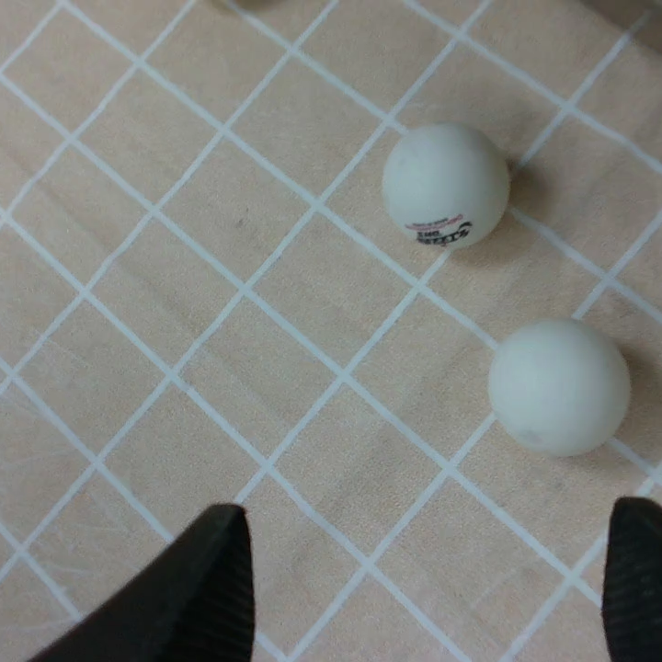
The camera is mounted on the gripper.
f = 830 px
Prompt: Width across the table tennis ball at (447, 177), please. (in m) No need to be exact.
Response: 0.04 m.

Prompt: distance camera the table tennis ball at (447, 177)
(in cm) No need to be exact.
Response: 25 cm.

